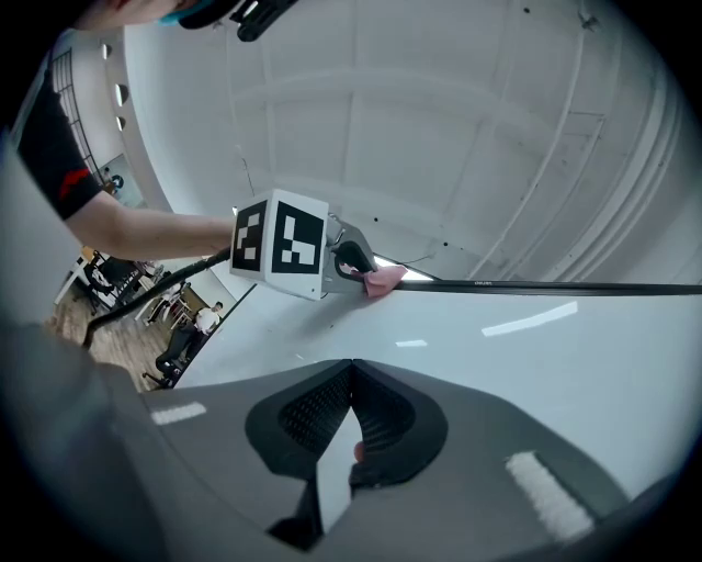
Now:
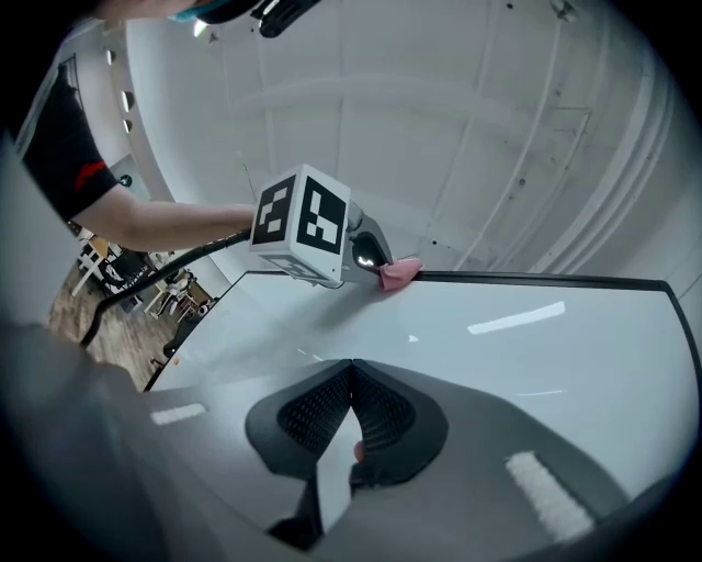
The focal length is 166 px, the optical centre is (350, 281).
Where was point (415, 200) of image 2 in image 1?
[427, 201]
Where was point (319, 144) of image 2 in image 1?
[326, 140]
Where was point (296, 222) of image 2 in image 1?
moved
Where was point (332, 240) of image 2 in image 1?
moved
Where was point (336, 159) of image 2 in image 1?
[343, 157]
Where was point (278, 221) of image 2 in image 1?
moved
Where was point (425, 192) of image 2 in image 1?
[438, 193]
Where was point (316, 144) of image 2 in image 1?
[322, 140]
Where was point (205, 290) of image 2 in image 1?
[200, 296]
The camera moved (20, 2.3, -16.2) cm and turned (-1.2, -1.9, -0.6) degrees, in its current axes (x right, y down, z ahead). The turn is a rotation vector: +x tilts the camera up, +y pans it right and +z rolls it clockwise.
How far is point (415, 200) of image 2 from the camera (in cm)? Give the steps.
In image 1: (427, 201)
Lens distortion: too large to triangulate
Estimated depth ≈ 203.1 cm
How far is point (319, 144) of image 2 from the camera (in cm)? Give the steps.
In image 1: (326, 140)
Lens distortion: too large to triangulate
Estimated depth ≈ 202.7 cm
